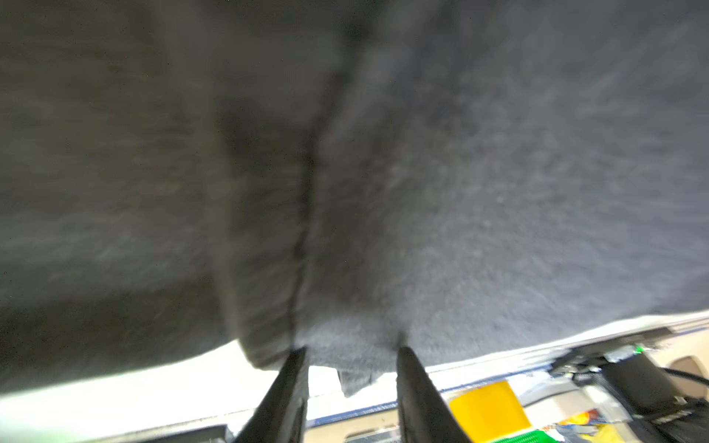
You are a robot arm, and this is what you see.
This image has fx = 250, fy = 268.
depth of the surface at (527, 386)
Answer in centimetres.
41.8 cm.
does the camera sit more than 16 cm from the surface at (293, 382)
No.
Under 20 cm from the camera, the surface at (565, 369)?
No.
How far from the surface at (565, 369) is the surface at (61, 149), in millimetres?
516 mm.
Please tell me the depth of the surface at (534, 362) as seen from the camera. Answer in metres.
0.318 m.
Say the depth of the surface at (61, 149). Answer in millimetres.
47 mm.
